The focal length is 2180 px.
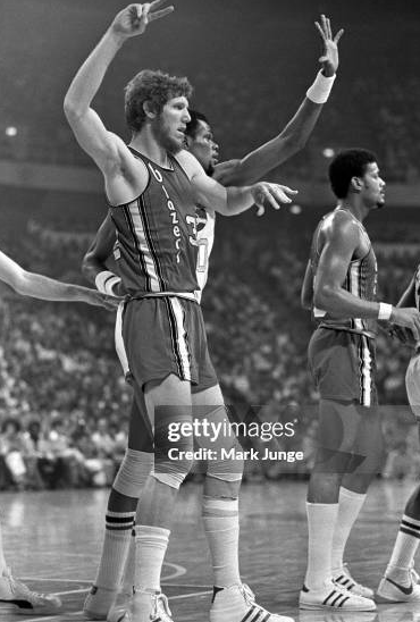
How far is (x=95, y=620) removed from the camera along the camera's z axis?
33.3ft

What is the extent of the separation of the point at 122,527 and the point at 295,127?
2.05 meters

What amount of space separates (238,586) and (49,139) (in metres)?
47.0

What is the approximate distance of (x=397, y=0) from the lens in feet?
187

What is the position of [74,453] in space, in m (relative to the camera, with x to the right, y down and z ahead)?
(-2.15, 2.26, 34.64)

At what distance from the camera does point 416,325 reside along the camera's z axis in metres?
10.5

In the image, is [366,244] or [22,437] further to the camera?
[22,437]

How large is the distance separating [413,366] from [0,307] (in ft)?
111

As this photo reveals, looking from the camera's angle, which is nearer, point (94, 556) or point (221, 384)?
point (94, 556)

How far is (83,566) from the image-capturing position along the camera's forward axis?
14.3 metres

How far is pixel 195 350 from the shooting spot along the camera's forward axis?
371 inches

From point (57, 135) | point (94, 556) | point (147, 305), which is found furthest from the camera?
point (57, 135)

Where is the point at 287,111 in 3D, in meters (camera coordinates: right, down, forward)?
(2.05, -5.25, 57.63)

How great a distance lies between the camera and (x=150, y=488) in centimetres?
910

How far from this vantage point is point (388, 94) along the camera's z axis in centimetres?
5989

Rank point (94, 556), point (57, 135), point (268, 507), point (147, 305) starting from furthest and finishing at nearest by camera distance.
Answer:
point (57, 135) > point (268, 507) > point (94, 556) > point (147, 305)

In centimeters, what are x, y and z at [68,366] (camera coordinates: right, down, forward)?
(-280, 109, 4321)

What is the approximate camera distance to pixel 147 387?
9170 mm

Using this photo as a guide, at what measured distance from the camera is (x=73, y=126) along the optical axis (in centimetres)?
875

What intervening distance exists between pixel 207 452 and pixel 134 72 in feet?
164

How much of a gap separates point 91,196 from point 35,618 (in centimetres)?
4702

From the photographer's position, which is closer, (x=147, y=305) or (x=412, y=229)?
(x=147, y=305)

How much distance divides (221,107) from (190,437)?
50.0 metres
